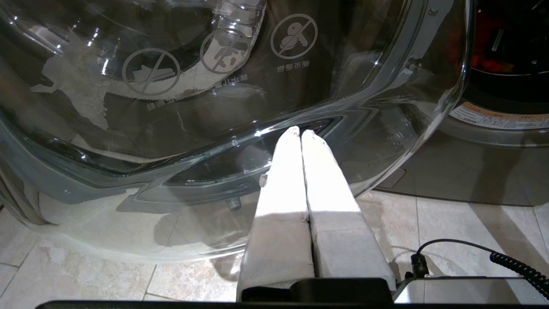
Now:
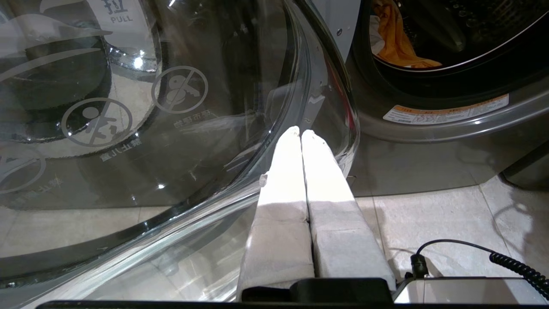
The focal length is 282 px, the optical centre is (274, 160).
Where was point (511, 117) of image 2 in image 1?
out of view
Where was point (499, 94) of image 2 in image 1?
out of view
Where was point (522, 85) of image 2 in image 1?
out of view
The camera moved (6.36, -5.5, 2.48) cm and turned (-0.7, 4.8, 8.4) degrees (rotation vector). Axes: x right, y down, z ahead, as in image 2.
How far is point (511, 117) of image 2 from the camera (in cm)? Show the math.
Match in image 1: out of view, so can't triangulate
Depth by eye: about 45.3 cm
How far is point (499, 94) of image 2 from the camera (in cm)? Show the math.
Match in image 1: out of view, so can't triangulate
Depth by eye: about 45.7 cm
